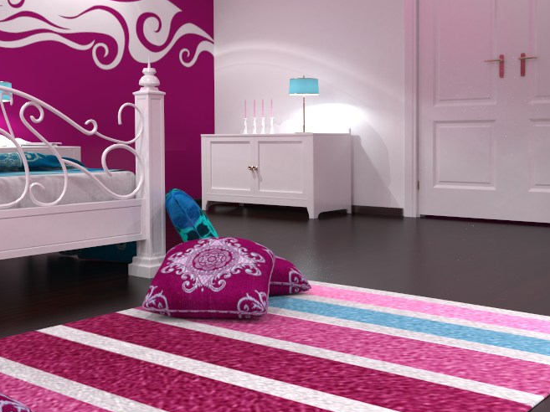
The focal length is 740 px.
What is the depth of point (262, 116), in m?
5.932
